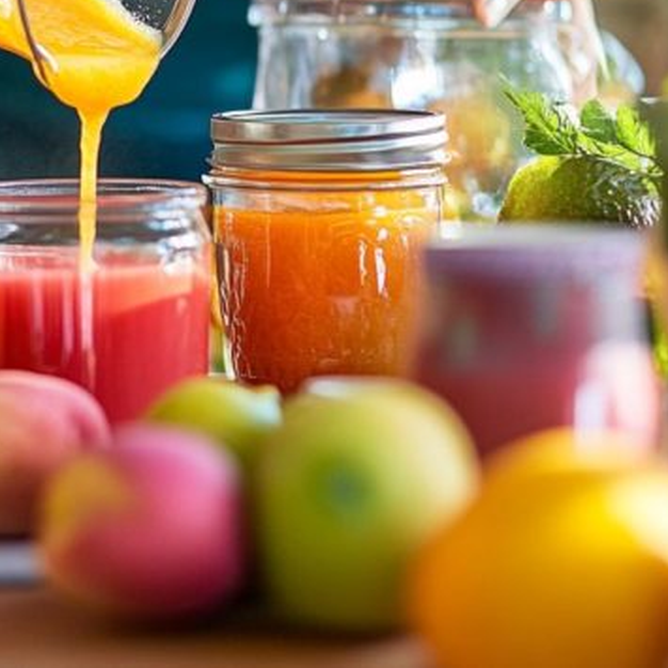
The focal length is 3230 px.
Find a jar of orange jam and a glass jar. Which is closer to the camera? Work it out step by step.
Jar of orange jam: pixel (322, 238), depth ≈ 109.2 cm
Glass jar: pixel (422, 72), depth ≈ 126.8 cm
Comparison: 109.2 < 126.8
Closer: jar of orange jam
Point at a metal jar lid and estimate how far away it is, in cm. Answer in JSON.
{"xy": [328, 140], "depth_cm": 109.7}
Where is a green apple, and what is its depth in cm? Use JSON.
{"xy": [356, 499], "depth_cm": 83.5}
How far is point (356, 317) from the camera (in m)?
1.091
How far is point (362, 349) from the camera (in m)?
1.087
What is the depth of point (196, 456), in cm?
85.2
